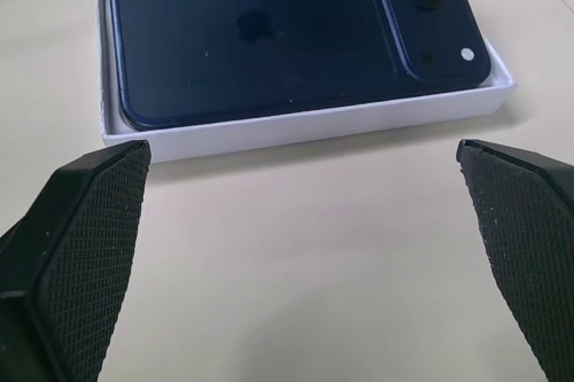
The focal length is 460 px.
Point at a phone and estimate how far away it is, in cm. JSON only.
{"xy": [287, 32], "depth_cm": 19.9}
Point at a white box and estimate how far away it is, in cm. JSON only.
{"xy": [180, 142], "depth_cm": 17.8}
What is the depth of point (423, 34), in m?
0.20
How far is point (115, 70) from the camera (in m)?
0.19
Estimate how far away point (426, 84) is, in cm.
19.3
